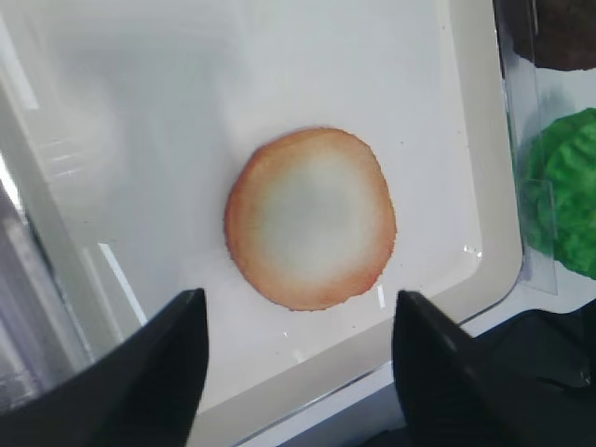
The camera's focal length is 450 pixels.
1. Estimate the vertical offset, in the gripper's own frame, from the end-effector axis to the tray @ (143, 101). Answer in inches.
up 1.5 inches
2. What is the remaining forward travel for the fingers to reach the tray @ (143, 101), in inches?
4.1 inches
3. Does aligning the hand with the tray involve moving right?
no
